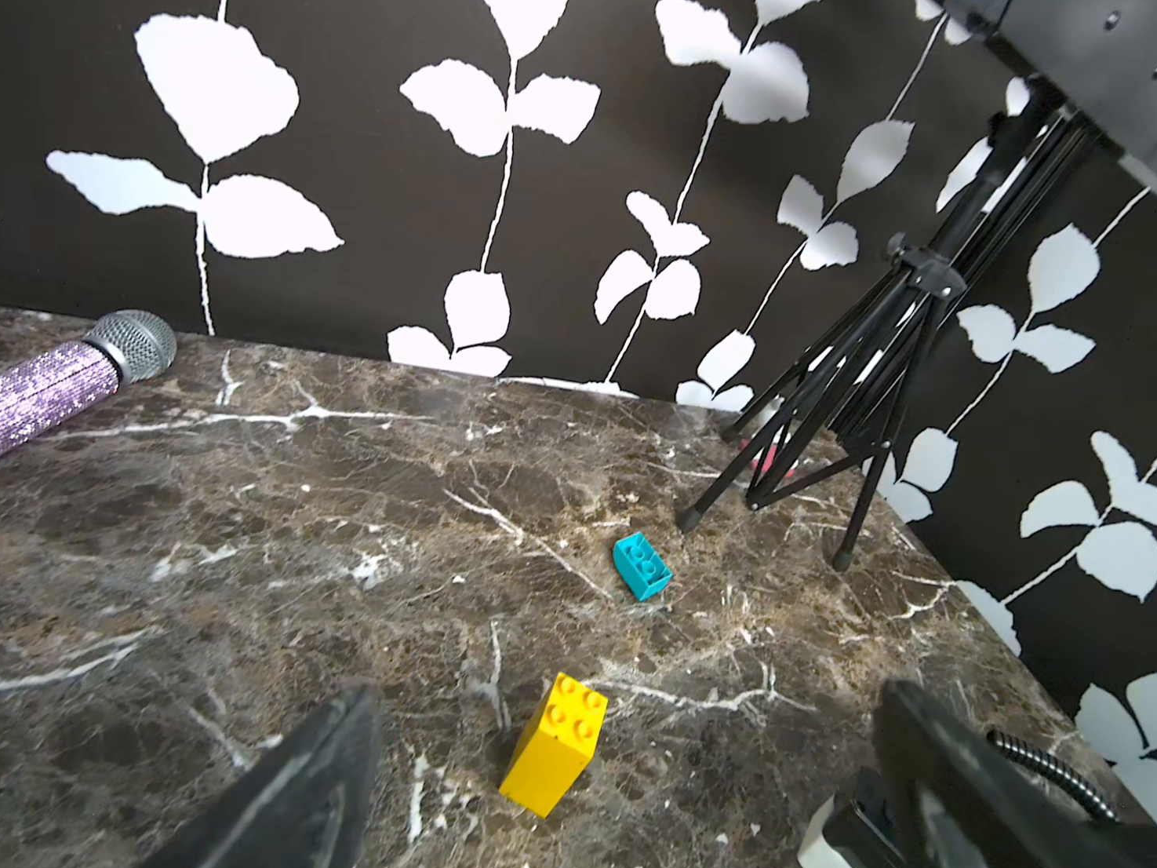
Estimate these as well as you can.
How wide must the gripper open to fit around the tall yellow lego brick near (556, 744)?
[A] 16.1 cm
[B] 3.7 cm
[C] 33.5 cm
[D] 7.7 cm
B

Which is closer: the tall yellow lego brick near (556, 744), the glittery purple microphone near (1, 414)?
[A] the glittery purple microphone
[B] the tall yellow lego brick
B

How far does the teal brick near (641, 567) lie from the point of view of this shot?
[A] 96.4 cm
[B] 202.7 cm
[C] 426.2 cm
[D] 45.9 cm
D

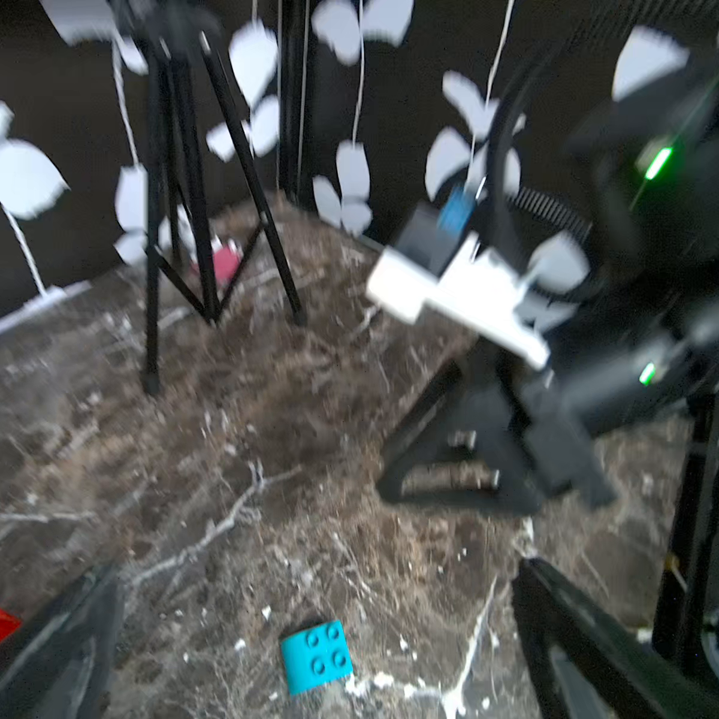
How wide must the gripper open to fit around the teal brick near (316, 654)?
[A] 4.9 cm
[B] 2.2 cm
A

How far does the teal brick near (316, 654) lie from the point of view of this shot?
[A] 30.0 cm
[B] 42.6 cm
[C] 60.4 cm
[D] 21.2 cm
A

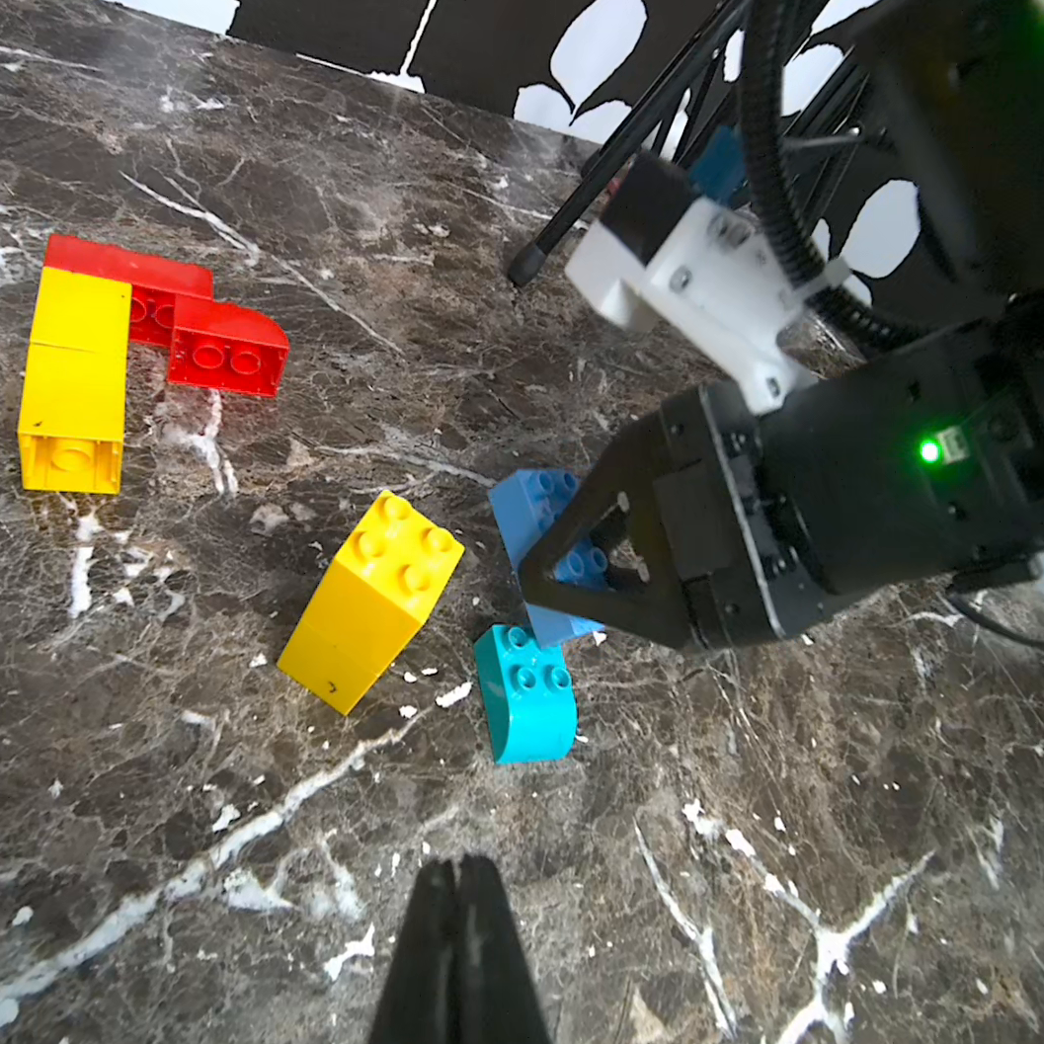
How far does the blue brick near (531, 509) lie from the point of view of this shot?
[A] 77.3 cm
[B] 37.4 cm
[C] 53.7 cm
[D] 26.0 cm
D

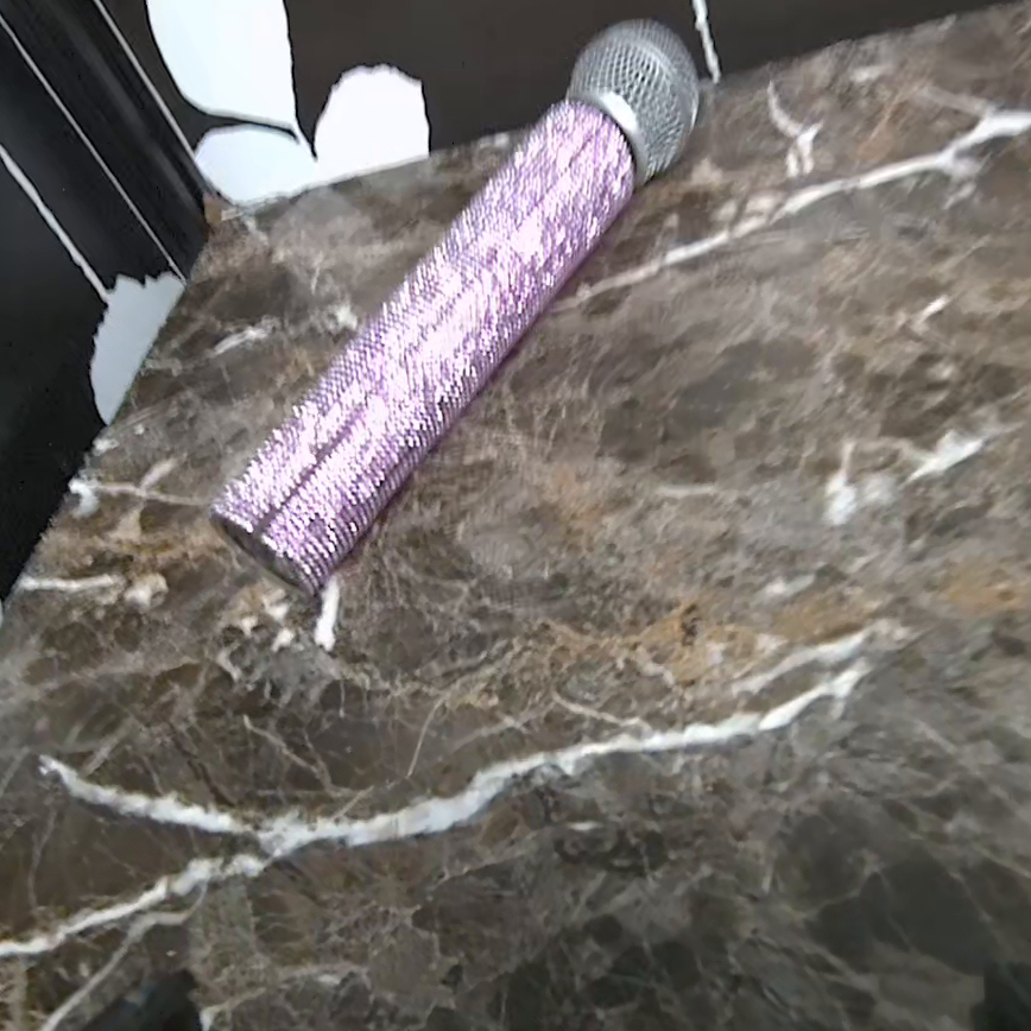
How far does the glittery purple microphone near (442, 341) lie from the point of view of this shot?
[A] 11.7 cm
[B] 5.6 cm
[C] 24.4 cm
C

